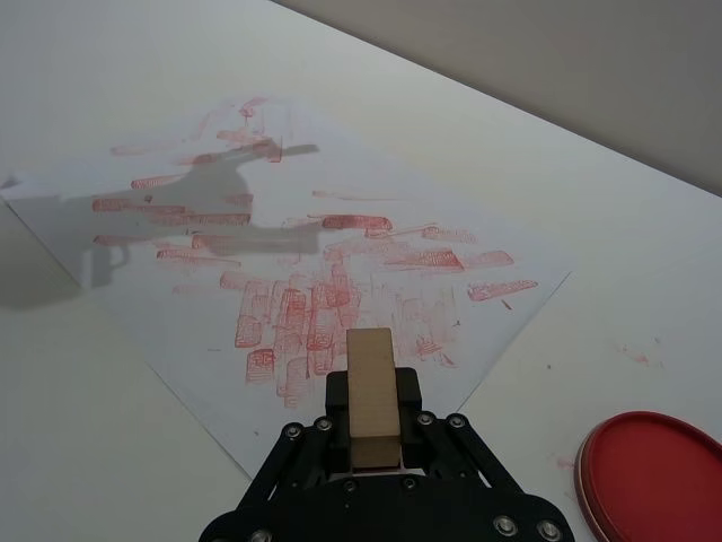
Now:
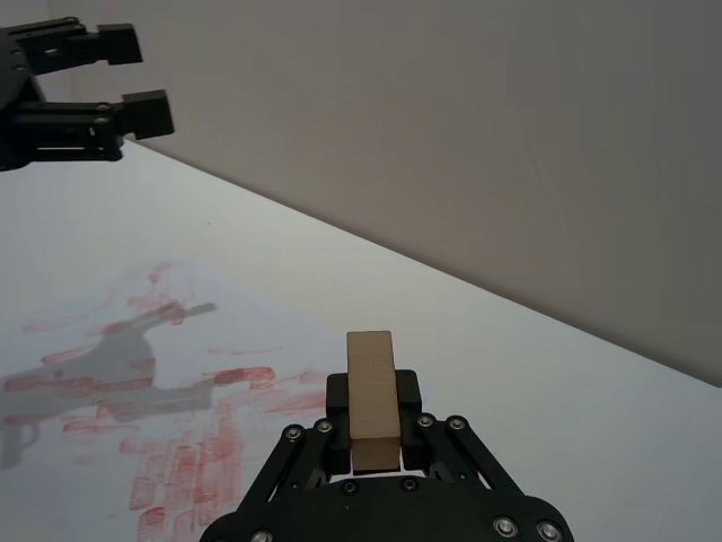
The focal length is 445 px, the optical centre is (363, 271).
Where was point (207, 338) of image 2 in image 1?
[310, 179]
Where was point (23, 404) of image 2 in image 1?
[112, 226]
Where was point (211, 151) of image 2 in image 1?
out of view
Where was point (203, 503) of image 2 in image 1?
[318, 351]
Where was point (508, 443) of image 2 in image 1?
[685, 334]
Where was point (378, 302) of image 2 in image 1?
[510, 161]
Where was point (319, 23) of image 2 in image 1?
out of view
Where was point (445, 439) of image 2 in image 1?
on the gripper
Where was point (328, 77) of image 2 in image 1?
out of view
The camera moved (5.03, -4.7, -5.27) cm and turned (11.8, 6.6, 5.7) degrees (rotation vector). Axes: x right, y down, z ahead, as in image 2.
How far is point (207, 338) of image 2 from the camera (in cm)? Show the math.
Match in image 1: (310, 179)
Lens distortion: small
Without the rotation = (310, 179) rotated by (-11.8, -6.6, -5.7) degrees = (254, 279)
Parallax in y = 279 - 338 = -59 px
Pixels from centre = 279 - 271 = 8 px
Depth = (focal length × move down - pixels from centre × move ahead) / parallax = (445 × (-4.7) - 8 × (-5.27)) / (-59) = (-2091.5 - (-42.16)) / (-59) = -2049.34 / (-59) = 34.7 cm
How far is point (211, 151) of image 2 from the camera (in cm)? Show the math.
Match in image 1: out of view, so can't triangulate
Estimated depth ≈ 58.4 cm
